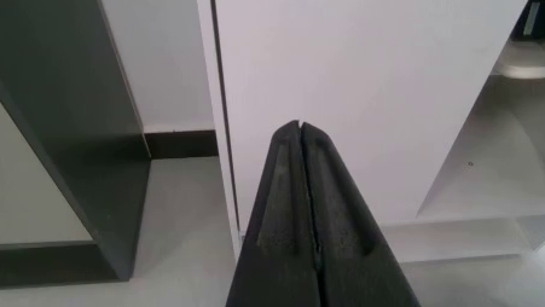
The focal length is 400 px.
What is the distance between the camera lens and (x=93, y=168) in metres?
0.500

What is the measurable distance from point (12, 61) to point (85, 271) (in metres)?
0.369

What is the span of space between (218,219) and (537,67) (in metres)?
0.517

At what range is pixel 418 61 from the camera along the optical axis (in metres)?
0.342

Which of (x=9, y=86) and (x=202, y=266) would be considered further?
(x=202, y=266)

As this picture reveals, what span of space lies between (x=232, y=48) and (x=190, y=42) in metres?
0.311

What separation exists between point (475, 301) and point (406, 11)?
0.502 metres

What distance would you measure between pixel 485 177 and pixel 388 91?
0.983 ft

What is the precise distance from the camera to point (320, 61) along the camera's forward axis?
33.8cm

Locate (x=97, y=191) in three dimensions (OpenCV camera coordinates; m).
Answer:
(-0.229, 0.049, 0.510)

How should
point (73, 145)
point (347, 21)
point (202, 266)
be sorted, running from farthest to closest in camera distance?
point (202, 266), point (73, 145), point (347, 21)

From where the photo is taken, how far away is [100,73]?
53.6cm

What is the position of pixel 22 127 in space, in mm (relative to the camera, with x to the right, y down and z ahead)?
(-233, -24, 361)

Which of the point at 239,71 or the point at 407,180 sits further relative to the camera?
the point at 407,180

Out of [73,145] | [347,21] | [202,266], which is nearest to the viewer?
[347,21]

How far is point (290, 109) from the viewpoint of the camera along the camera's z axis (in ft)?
1.231

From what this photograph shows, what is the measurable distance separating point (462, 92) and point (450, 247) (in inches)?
14.93

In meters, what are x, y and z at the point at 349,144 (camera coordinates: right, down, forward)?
(0.081, -0.010, 0.419)

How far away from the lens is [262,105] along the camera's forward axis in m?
0.367

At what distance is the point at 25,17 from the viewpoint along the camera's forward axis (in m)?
0.364

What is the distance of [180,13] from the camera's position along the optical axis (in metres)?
0.565

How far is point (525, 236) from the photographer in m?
0.664

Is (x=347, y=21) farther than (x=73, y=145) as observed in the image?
No
